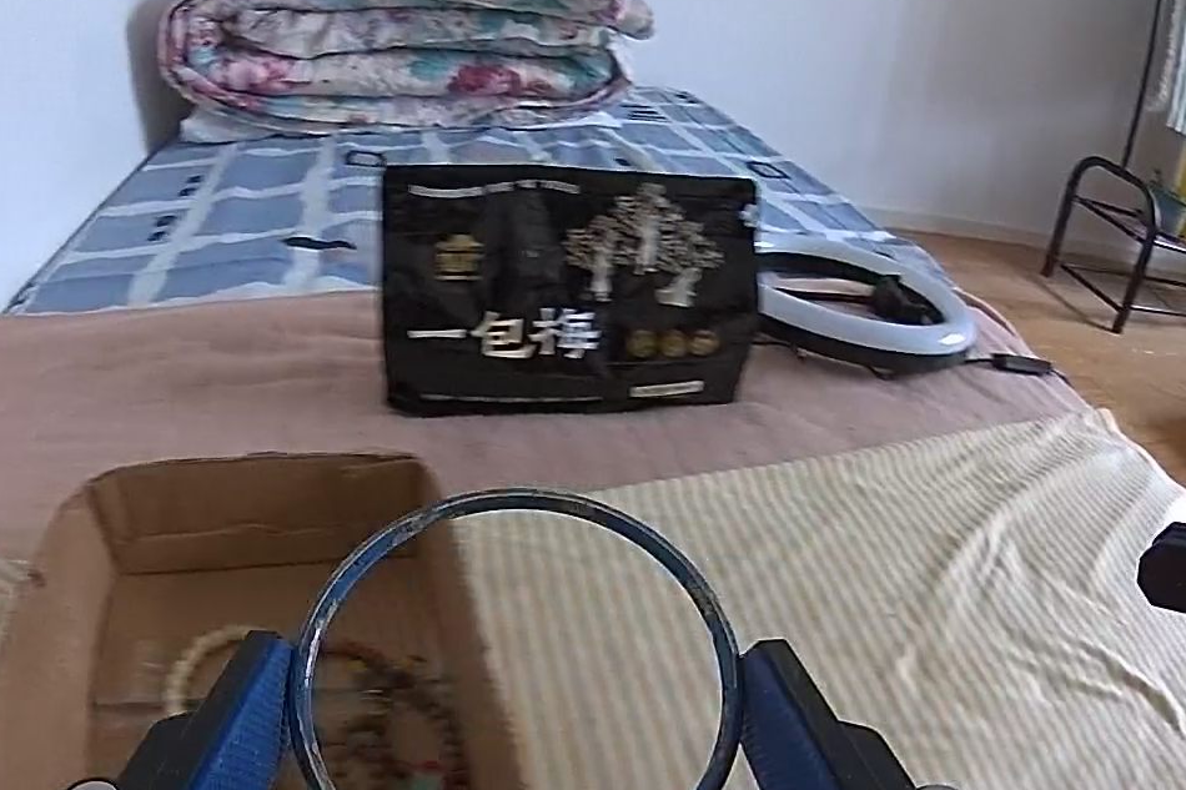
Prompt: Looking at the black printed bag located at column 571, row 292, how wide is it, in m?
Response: 0.146 meters

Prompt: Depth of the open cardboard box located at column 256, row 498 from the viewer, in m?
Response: 0.336 meters

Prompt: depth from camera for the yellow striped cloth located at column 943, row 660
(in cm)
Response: 32.4 centimeters

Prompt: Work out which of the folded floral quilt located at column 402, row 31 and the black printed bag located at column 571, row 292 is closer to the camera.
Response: The black printed bag

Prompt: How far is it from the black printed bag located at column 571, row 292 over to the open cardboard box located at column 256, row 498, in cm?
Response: 22.3 centimeters

